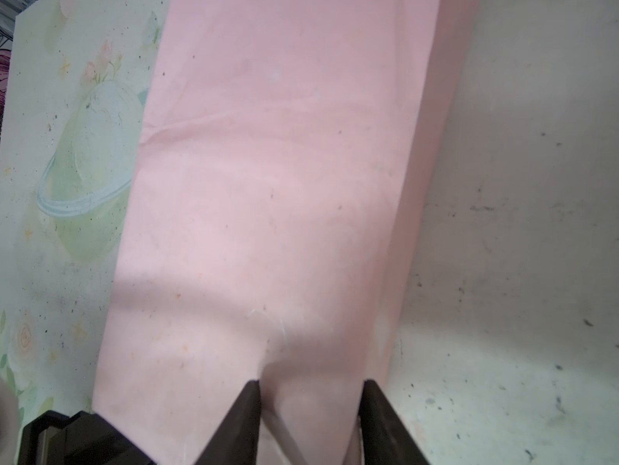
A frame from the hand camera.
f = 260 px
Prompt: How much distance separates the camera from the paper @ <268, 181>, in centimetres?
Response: It's about 9.6 cm away.

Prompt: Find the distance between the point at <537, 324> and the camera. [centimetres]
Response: The point at <537, 324> sits about 12.0 cm away.

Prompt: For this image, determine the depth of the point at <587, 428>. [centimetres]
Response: 10.9 cm, roughly.

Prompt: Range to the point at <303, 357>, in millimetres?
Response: 83 mm, roughly.

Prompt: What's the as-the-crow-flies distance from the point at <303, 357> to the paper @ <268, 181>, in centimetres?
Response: Straight line: 5.8 cm.

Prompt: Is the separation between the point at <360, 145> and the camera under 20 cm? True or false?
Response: True

